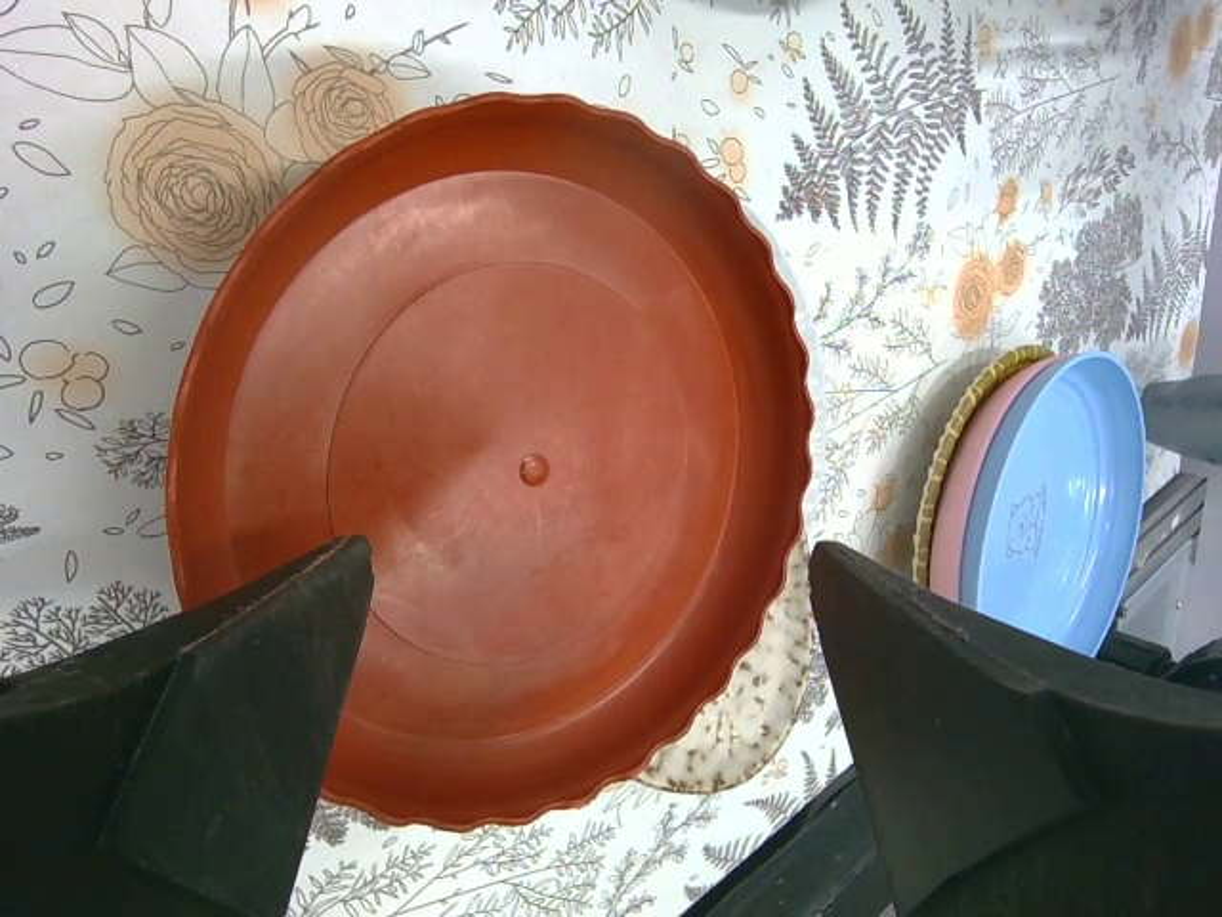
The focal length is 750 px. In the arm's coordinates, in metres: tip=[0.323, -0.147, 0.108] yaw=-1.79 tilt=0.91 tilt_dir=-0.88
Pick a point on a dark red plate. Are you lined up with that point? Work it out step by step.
Dark red plate: at (503, 352)
Spot straight below the gripper: (468, 505)
Error right in the image: about 0.010 m
Error up in the image: about 0.037 m
Image right, in the arm's axes = (cos(yaw), sin(yaw)) = (cos(-1.79), sin(-1.79)) = (-0.217, -0.976)
Image up, in the arm's axes = (-sin(yaw), cos(yaw)) = (0.976, -0.217)
Move = error right * image right + error up * image up = 0.010 * (-0.217, -0.976) + 0.037 * (0.976, -0.217) = (0.034, -0.018) m
Target = tip + move = (0.323, -0.147) + (0.034, -0.018) = (0.357, -0.165) m
Distance to move = sqrt(0.034^2 + (-0.018)^2) = 0.038 m
Lined up (within 0.02 m)? 0.038 >= 0.02, so no
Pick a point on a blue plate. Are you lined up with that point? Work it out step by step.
Blue plate: at (1054, 516)
Spot straight below the gripper: (468, 505)
Error right in the image: about 0.381 m
Error up in the image: about -0.068 m
Image right, in the arm's axes = (cos(yaw), sin(yaw)) = (cos(-1.79), sin(-1.79)) = (-0.217, -0.976)
Image up, in the arm's axes = (-sin(yaw), cos(yaw)) = (0.976, -0.217)
Move = error right * image right + error up * image up = 0.381 * (-0.217, -0.976) + (-0.068) * (0.976, -0.217) = (-0.149, -0.357) m
Target = tip + move = (0.323, -0.147) + (-0.149, -0.357) = (0.174, -0.504) m
Distance to move = sqrt((-0.149)^2 + (-0.357)^2) = 0.387 m
Lined up (within 0.02 m)? 0.387 >= 0.02, so no
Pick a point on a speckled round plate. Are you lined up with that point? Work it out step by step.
Speckled round plate: at (1007, 363)
Spot straight below the gripper: (468, 505)
Error right in the image: about 0.314 m
Error up in the image: about 0.023 m
Image right, in the arm's axes = (cos(yaw), sin(yaw)) = (cos(-1.79), sin(-1.79)) = (-0.217, -0.976)
Image up, in the arm's axes = (-sin(yaw), cos(yaw)) = (0.976, -0.217)
Move = error right * image right + error up * image up = 0.314 * (-0.217, -0.976) + 0.023 * (0.976, -0.217) = (-0.046, -0.311) m
Target = tip + move = (0.323, -0.147) + (-0.046, -0.311) = (0.277, -0.458) m
Distance to move = sqrt((-0.046)^2 + (-0.311)^2) = 0.314 m
Lined up (within 0.02 m)? 0.314 >= 0.02, so no
